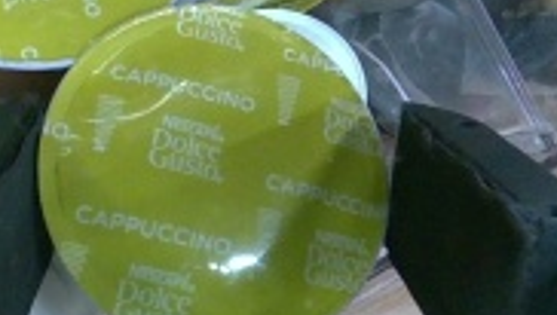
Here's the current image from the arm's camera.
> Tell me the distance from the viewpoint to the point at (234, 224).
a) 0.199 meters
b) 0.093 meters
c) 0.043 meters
b
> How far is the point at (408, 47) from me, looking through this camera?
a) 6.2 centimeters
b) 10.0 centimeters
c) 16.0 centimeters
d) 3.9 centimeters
c
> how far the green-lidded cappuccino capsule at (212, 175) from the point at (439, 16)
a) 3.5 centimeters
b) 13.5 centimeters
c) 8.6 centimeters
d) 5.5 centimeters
c
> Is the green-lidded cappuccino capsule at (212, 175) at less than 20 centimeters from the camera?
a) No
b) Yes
b
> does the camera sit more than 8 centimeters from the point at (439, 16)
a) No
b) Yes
b
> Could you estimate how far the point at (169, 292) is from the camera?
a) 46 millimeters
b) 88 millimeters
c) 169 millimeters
b
